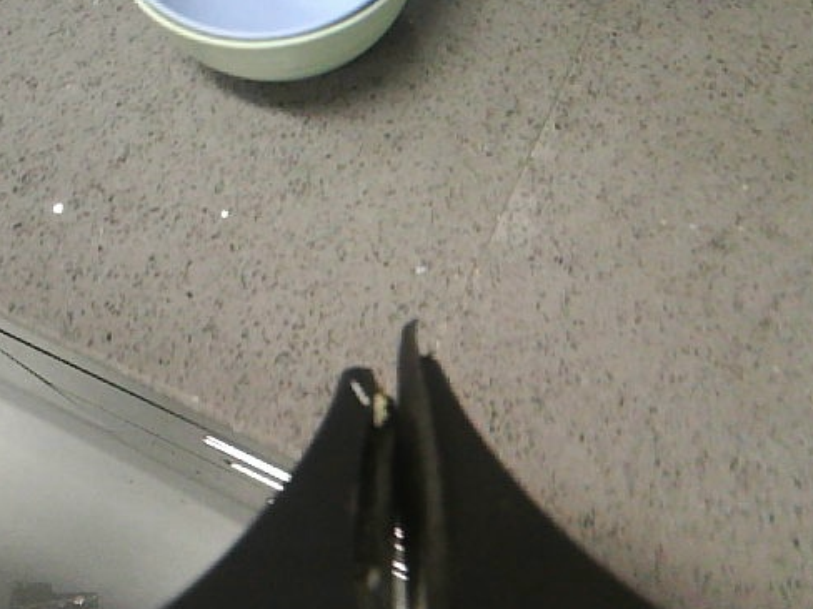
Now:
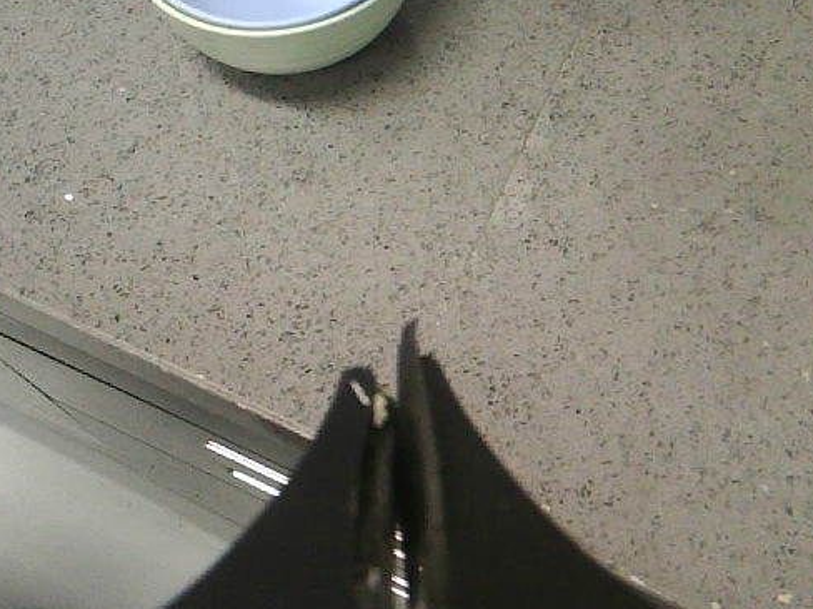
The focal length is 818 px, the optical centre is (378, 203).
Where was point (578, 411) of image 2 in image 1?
[582, 438]
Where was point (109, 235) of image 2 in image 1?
[99, 249]
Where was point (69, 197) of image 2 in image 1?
[58, 208]
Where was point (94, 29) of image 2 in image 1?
[82, 28]
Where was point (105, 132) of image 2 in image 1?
[95, 139]
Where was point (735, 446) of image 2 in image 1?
[742, 475]
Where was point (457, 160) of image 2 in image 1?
[459, 172]
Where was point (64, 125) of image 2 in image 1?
[52, 132]
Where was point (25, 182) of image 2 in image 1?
[13, 192]
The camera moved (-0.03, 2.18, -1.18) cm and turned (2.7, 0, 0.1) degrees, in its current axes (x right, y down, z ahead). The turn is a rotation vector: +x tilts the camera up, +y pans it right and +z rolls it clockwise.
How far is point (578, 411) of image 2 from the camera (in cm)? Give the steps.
Match in image 1: (582, 438)
Lens distortion: small
With the camera's turn undone = (582, 438) rotated by (-2.7, 0, -0.1) degrees = (585, 480)
Parallax in y = 480 - 411 = 69 px
Pixels from centre = 480 - 203 = 277 px
Depth = (focal length · move down - pixels from centre · move ahead) / parallax = (818 · 2.18 - 277 · (-1.18)) / 69 = (1783.24 - (-326.86)) / 69 = 2110.1 / 69 = 30.6 cm
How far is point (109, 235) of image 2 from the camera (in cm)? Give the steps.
Match in image 1: (99, 249)
Lens distortion: small
With the camera's turn undone = (99, 249) rotated by (-2.7, 0, -0.1) degrees = (98, 288)
Parallax in y = 288 - 235 = 53 px
Pixels from centre = 288 - 203 = 85 px
Depth = (focal length · move down - pixels from centre · move ahead) / parallax = (818 · 2.18 - 85 · (-1.18)) / 53 = (1783.24 - (-100.3)) / 53 = 1883.54 / 53 = 35.5 cm
